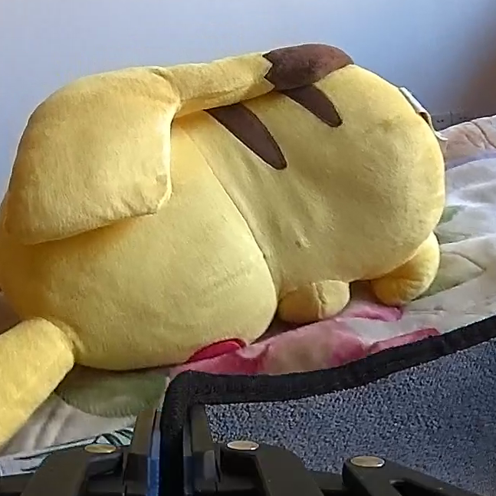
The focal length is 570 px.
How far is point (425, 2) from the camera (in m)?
1.338
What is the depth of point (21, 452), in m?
0.347
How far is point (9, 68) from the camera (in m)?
1.296
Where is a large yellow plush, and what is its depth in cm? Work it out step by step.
Location: (176, 208)
Edges: (101, 74), (200, 348)
Size in pixels = sqrt((200 - 101)**2 + (348 - 74)**2) = 291 px
True size ~ 21.9 cm
Depth = focal length * true size / size in pixels = 570 * 21.9 / 291 = 42.9 cm
